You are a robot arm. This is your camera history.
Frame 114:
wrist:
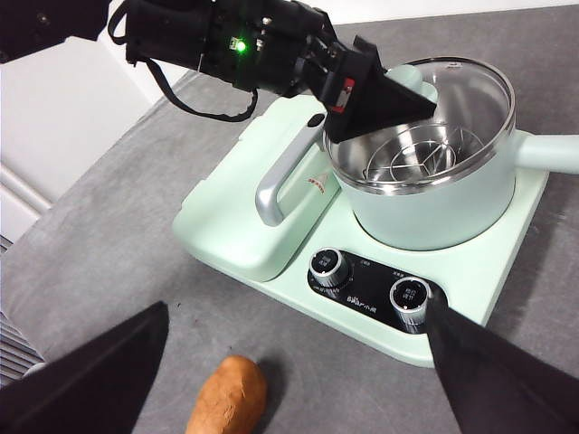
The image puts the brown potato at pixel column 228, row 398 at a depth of 36.1 cm.
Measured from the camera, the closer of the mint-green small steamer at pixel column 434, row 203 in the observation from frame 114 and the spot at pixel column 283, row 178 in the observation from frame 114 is the mint-green small steamer at pixel column 434, row 203 in the observation from frame 114.
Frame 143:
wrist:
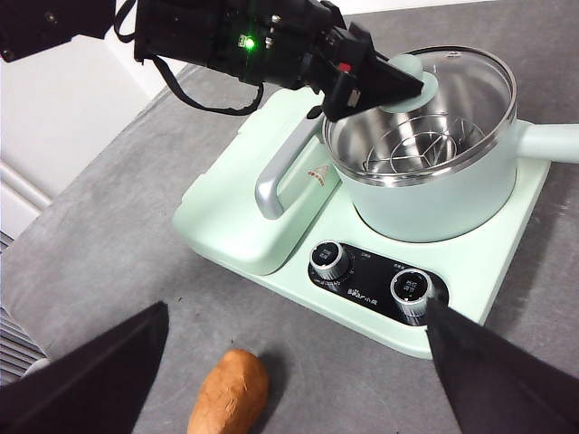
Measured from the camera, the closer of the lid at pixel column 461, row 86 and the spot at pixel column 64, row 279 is the lid at pixel column 461, row 86.
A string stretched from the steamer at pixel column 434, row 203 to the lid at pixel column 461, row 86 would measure 11.1 cm.
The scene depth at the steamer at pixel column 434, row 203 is 32.1 cm.
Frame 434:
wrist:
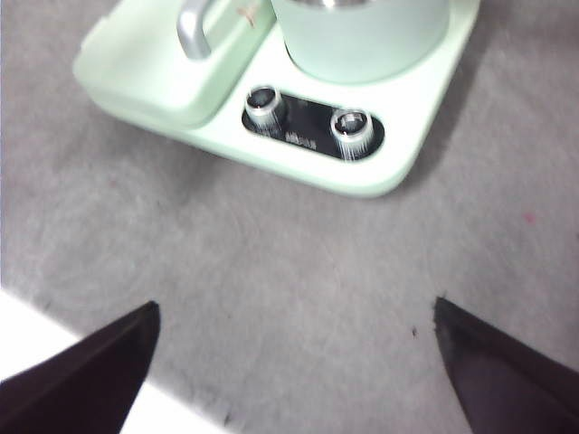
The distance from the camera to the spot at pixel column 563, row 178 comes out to 34.1 cm.
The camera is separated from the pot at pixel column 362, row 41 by 31.6 cm.
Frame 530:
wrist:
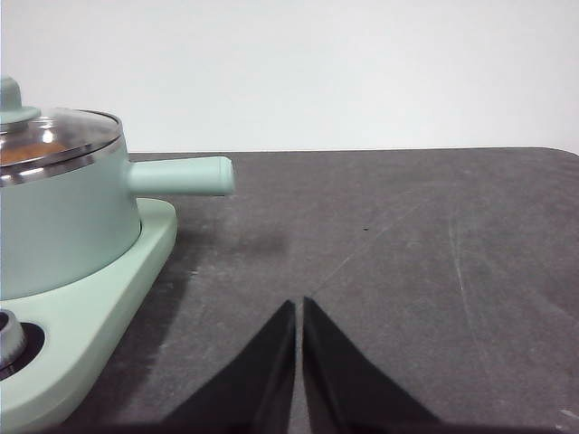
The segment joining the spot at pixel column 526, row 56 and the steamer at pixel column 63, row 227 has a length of 69.8 cm.
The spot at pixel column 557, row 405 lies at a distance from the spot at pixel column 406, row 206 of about 29.2 cm.
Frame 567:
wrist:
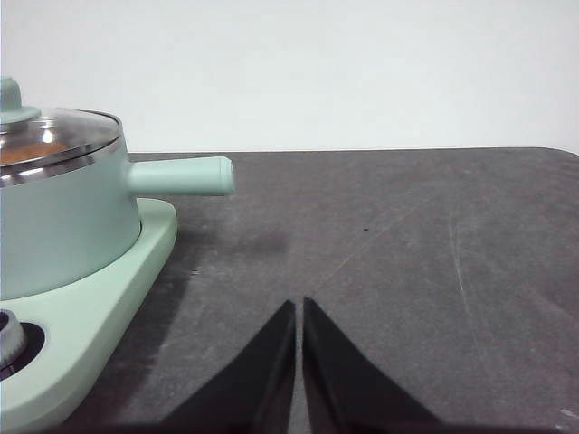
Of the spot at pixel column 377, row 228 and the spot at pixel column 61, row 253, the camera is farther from the spot at pixel column 377, row 228.
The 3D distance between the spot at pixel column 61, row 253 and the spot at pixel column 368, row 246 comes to 28.2 cm.
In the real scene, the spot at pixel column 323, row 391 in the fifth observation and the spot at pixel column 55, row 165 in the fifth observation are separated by 24.9 cm, point to point.
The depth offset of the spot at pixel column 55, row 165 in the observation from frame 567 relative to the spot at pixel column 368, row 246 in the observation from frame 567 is -17.0 cm.
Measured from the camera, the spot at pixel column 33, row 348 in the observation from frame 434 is 38.9 cm away.
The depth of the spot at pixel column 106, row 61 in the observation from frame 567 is 67.8 cm.
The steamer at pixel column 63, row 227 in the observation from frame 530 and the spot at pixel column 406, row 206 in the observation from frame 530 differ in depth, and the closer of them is the steamer at pixel column 63, row 227 in the observation from frame 530.
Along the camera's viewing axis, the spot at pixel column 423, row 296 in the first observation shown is 31.9 cm out.
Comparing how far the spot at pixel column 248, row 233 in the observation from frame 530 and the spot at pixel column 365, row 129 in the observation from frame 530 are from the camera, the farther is the spot at pixel column 365, row 129 in the observation from frame 530.
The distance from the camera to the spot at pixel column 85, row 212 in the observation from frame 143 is 76.5 cm.
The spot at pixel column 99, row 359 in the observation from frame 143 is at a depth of 8.7 cm.
